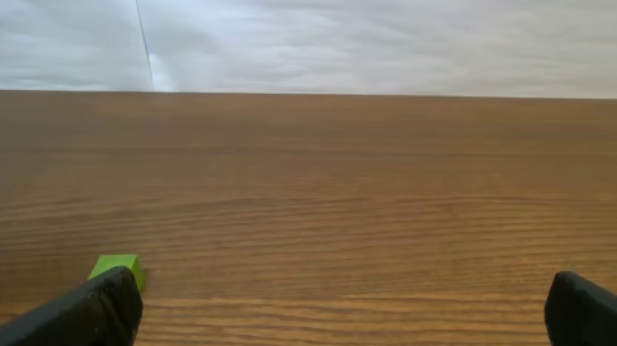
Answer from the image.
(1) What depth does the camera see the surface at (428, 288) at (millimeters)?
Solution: 314
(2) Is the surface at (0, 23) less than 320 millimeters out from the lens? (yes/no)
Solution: no
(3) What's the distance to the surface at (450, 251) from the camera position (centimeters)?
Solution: 34.7
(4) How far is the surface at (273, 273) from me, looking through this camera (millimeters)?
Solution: 332
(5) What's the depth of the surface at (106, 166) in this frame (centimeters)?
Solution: 46.5
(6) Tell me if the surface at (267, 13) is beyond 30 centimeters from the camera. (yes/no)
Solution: yes
